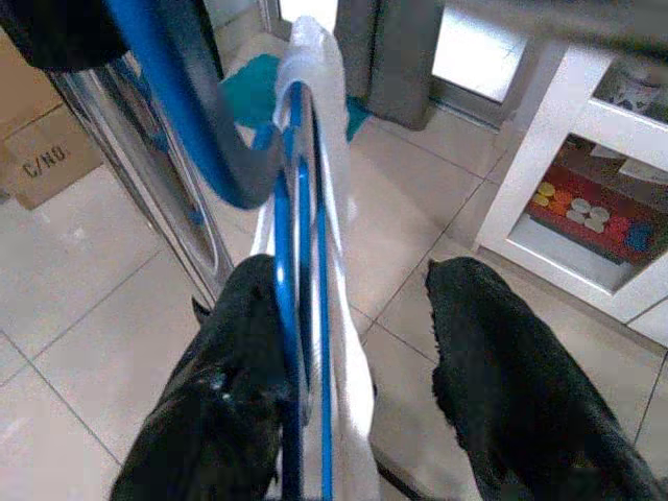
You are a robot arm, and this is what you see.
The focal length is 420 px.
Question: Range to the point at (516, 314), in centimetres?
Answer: 7.2 centimetres.

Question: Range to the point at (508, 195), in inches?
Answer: 33.7 inches.

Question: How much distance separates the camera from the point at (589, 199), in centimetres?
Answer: 93.7 centimetres.

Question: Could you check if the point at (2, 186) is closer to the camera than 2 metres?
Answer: Yes.

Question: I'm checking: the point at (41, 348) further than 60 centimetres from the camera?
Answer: Yes.

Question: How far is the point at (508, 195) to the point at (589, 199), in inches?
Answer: 9.0 inches.

